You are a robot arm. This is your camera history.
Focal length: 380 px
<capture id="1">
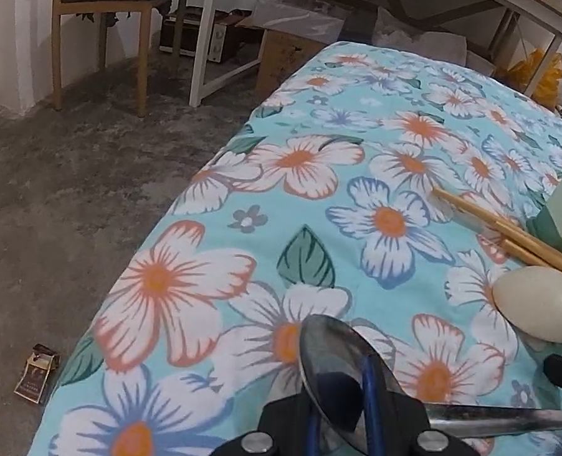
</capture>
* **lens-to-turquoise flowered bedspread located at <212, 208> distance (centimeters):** 18.6
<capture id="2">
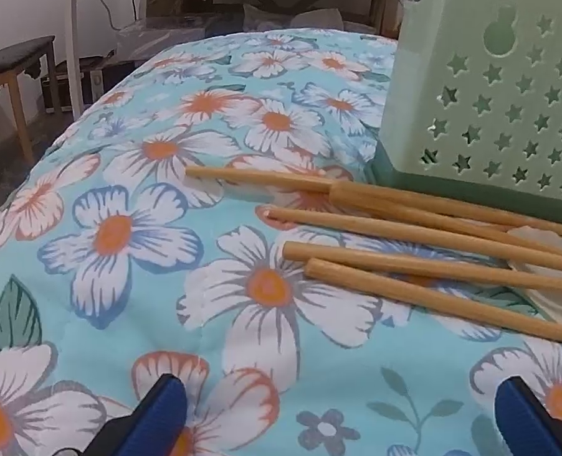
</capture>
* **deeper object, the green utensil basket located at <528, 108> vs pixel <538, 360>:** green utensil basket located at <528, 108>
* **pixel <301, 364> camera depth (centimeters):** 11.0
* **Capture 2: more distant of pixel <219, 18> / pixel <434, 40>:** pixel <219, 18>
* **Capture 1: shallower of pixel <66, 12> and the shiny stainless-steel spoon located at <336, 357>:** shiny stainless-steel spoon located at <336, 357>
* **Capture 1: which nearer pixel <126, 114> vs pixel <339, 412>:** pixel <339, 412>
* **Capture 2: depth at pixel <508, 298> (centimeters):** 13.7
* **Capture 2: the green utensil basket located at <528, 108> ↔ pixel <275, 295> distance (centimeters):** 14.8
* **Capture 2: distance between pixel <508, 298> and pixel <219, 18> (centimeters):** 142.7
